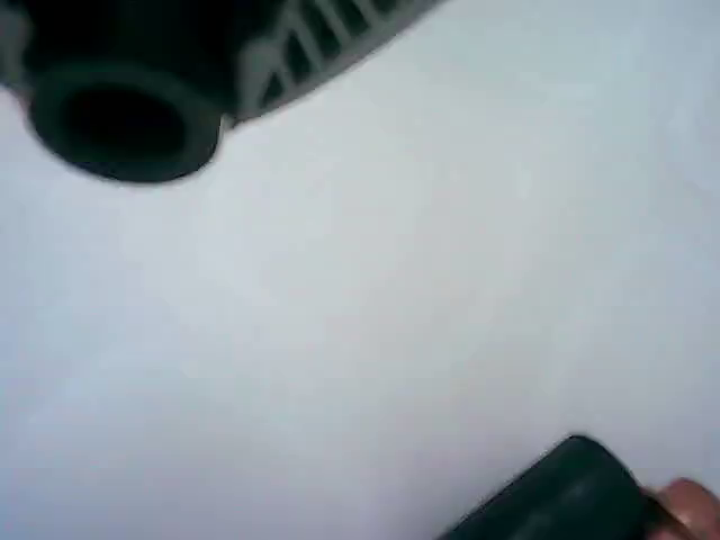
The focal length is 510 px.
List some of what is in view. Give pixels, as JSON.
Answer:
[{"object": "black sleeve", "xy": [118, 118]}]

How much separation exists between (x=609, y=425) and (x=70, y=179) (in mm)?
242

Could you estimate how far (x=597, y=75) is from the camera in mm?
181

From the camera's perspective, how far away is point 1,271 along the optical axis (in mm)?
204

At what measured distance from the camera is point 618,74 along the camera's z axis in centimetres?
18.1

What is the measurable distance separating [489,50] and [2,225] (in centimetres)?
19.6

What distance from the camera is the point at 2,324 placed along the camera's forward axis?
0.210 m

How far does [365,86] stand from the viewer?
0.183 meters

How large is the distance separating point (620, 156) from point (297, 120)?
0.120 m

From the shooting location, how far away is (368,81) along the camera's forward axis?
18.2 centimetres

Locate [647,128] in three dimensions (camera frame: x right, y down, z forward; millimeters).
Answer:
(100, -52, 186)

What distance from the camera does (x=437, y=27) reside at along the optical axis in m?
0.176

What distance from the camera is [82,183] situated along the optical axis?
0.194 metres

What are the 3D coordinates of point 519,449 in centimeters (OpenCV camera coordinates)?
(6.5, 7.9, 22.6)

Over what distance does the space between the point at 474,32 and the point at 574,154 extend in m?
0.057
